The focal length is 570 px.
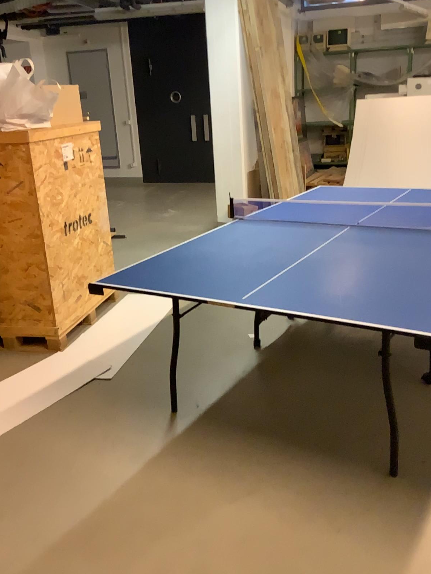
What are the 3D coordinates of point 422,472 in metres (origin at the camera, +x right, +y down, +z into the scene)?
(0.84, 0.75, 2.36)

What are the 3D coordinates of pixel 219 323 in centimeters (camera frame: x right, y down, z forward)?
(3, 25, 400)

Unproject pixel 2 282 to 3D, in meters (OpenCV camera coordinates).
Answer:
(-1.35, -0.03, 3.67)

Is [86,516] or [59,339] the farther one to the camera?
[59,339]

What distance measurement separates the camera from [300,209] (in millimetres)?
3608

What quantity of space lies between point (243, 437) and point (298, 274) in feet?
2.64

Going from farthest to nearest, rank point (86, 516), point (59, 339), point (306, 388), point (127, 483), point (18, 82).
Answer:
point (59, 339) → point (18, 82) → point (306, 388) → point (127, 483) → point (86, 516)

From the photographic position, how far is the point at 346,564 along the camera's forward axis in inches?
76.8

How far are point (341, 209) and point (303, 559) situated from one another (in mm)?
2092

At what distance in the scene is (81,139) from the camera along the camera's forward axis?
12.6 ft

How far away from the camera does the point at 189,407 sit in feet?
9.69

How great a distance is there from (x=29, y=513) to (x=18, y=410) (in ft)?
2.72

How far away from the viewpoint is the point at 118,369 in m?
3.44

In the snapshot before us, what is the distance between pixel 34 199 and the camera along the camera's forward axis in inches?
134

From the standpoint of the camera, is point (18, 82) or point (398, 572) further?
point (18, 82)

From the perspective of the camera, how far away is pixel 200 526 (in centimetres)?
216

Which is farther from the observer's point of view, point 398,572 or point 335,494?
point 335,494

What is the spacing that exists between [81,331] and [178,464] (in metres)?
1.78

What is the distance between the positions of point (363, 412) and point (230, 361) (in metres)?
0.93

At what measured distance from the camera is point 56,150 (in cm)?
359

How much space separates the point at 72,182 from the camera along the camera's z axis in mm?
3824

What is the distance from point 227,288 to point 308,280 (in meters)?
0.35

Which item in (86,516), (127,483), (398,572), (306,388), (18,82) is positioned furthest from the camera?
(18,82)
